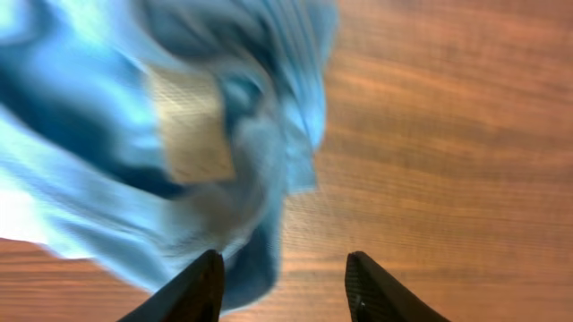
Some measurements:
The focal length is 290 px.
Input: Going by the image alone, is the cloth at (94, 202) on the right or the left of the small white tag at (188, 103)?
Output: left
Input: What vertical direction in the picture is the small white tag from the cloth at (94, 202), up or down?
Output: up
Input: Is it true that advancing the gripper 13cm would make its fingertips overshoot the cloth at (94, 202)? True or false?
Output: True.
